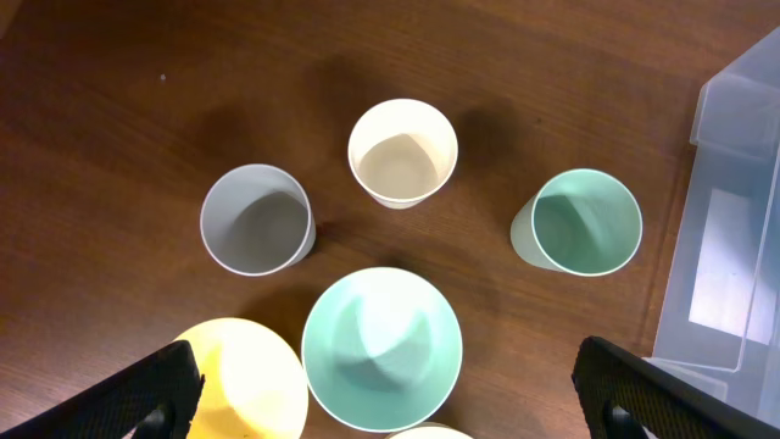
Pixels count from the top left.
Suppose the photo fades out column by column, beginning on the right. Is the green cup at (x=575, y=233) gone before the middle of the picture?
yes
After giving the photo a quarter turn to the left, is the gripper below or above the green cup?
below
